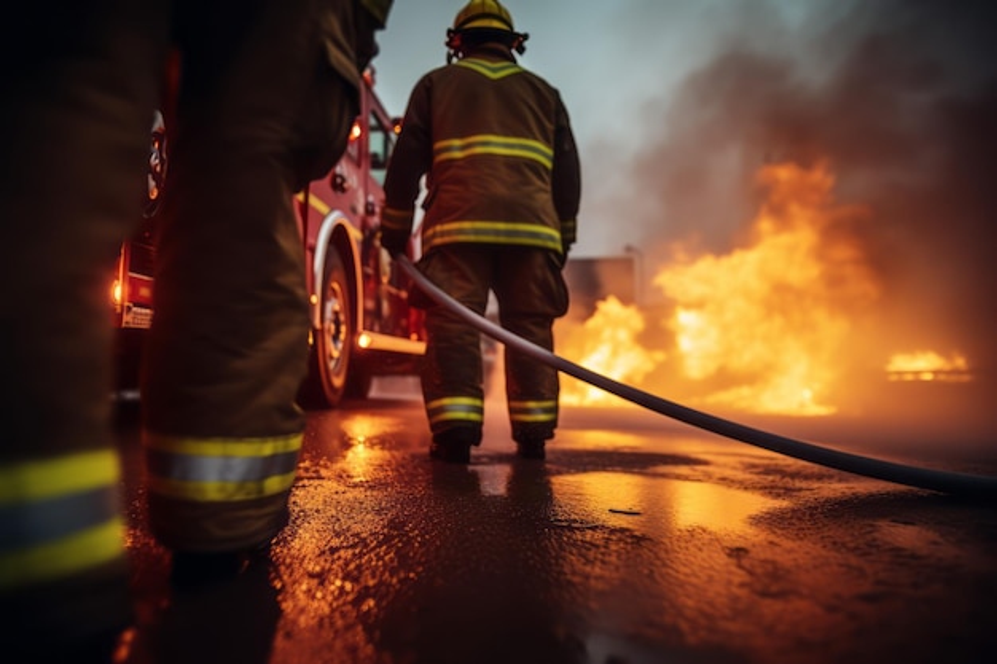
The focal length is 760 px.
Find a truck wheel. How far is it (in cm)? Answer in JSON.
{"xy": [332, 339], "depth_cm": 423.8}
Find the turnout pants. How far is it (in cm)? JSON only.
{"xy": [462, 343], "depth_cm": 271.5}
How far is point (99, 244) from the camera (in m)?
1.303
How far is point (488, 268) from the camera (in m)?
2.856
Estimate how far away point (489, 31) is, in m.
2.944
